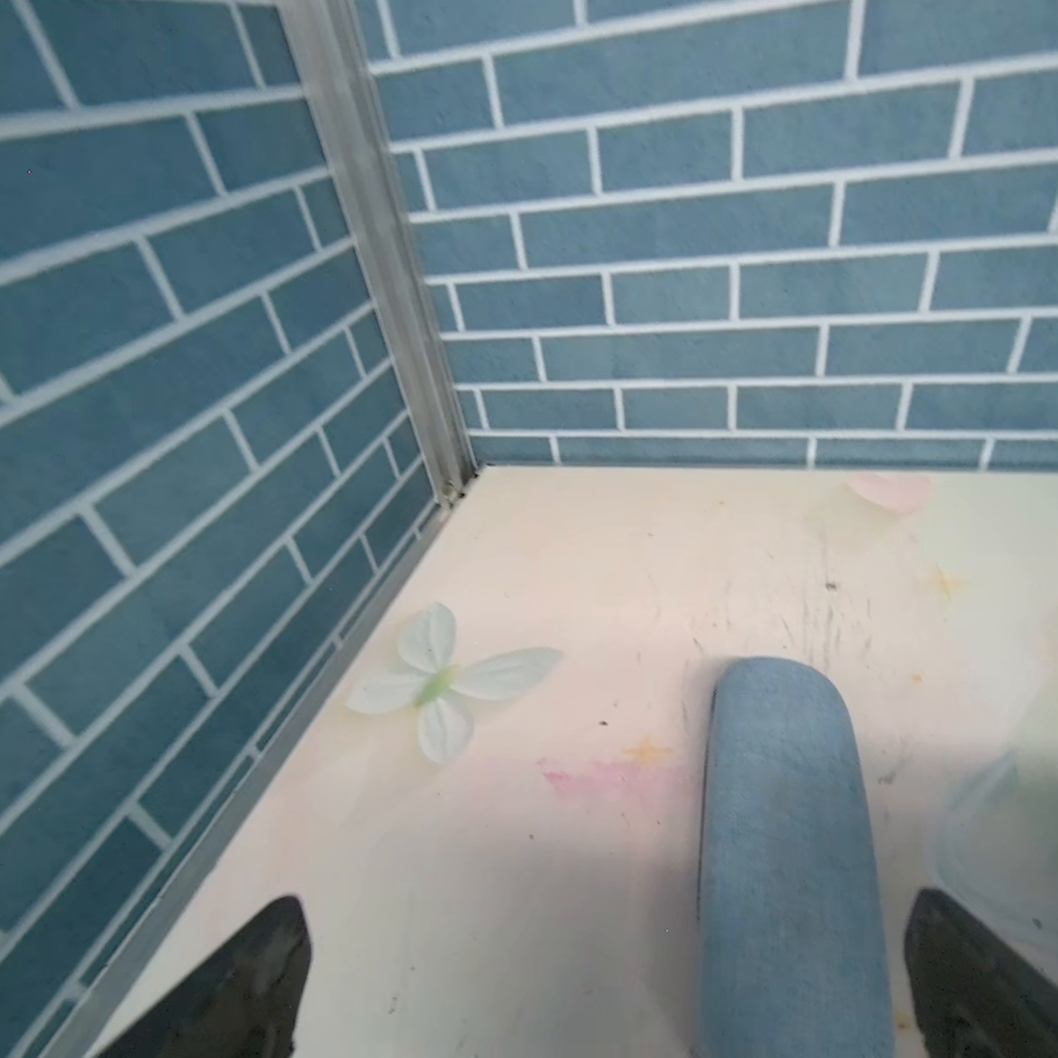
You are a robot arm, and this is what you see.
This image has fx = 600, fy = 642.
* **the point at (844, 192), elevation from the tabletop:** 16 centimeters.
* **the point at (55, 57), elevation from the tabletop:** 27 centimeters.
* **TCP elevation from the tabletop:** 15 centimeters.
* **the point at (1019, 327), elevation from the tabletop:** 8 centimeters.
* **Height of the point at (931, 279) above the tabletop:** 11 centimeters.
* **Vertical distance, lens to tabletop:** 24 centimeters.
